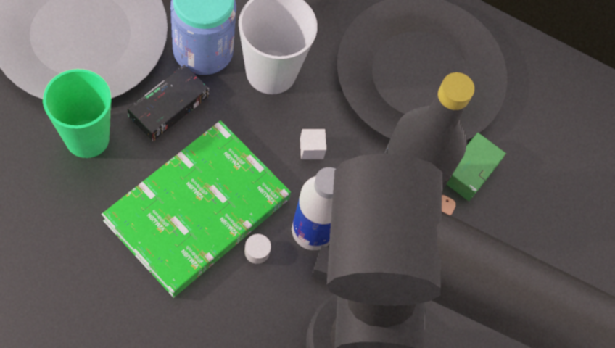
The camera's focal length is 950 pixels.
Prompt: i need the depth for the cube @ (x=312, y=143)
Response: ~1137mm

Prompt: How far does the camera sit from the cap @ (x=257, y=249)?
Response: ~1085mm

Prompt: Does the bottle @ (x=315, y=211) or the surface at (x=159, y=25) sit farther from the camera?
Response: the surface at (x=159, y=25)

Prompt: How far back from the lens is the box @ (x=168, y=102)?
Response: ~1141mm

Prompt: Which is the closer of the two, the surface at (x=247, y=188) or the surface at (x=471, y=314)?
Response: the surface at (x=471, y=314)

